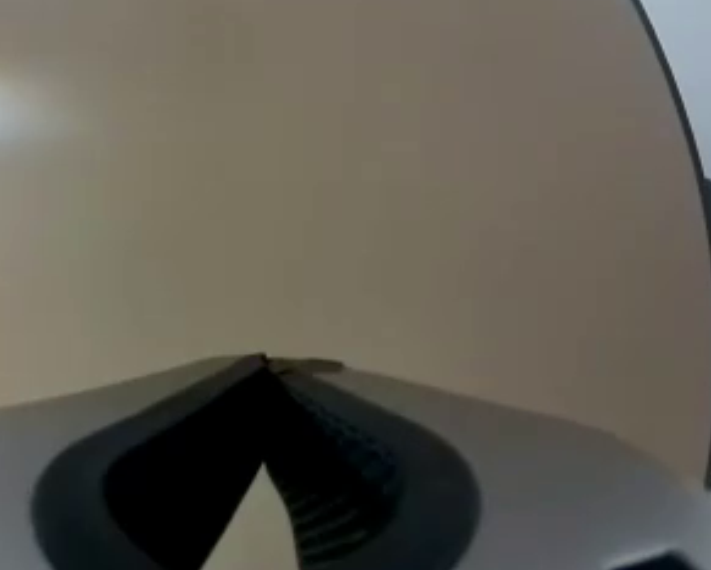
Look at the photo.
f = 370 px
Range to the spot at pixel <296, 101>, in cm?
27.6 centimetres
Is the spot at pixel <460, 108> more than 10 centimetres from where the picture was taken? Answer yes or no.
Yes
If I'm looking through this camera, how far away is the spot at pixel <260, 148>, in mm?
282 millimetres
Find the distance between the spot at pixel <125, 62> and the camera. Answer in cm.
26.1 centimetres
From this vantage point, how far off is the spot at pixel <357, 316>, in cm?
31.0 centimetres
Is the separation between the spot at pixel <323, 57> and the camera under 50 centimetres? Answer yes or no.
Yes
